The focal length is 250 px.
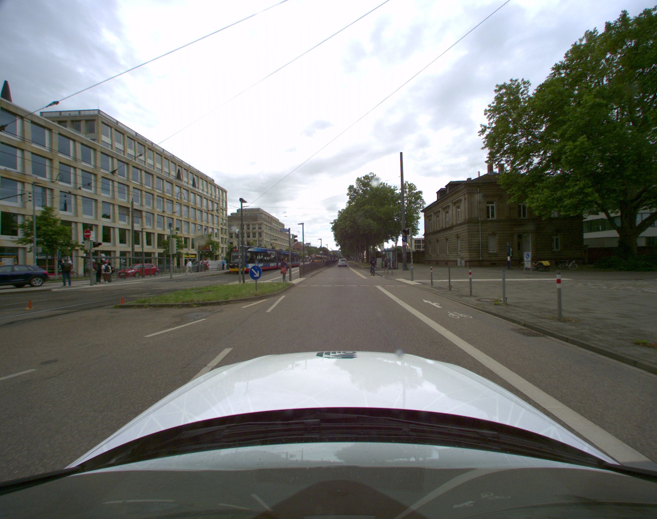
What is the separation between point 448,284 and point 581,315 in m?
7.80

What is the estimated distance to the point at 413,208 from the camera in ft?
166

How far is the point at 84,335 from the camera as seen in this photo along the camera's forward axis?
17.0ft

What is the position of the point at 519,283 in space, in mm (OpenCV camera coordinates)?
(9708, 1337, 12829)

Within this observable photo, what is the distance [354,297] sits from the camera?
9.57 metres

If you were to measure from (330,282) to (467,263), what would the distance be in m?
21.3

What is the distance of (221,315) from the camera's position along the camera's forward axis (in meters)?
6.82

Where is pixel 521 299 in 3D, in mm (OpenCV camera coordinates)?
(6216, 1346, 8138)

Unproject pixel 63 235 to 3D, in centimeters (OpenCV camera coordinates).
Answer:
(-2888, -234, 2632)

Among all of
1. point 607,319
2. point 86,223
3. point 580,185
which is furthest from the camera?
point 86,223

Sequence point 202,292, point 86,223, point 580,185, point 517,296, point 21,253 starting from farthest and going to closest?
1. point 86,223
2. point 21,253
3. point 580,185
4. point 202,292
5. point 517,296

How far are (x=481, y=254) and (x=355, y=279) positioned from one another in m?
18.7

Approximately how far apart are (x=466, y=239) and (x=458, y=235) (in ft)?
7.51

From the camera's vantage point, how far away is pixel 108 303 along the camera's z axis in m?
9.31

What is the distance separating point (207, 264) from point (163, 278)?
22.5 ft

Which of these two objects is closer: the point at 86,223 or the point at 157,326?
the point at 157,326

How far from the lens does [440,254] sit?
37545 mm

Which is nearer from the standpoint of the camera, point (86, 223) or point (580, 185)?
point (580, 185)

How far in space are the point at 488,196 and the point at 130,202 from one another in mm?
49038

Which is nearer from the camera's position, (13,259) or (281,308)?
(281,308)

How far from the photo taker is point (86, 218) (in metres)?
35.1

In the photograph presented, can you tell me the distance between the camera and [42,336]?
517 cm

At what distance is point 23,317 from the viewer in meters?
7.17
